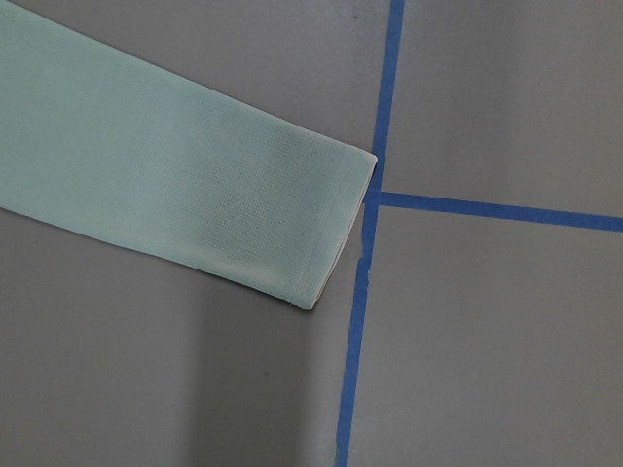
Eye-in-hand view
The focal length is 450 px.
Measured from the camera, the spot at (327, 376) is 33cm away.
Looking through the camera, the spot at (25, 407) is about 35cm away.
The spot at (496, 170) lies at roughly 32cm from the camera.
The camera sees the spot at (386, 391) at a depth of 33cm.
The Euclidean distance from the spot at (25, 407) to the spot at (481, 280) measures 36cm.
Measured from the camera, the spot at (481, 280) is 32cm away.
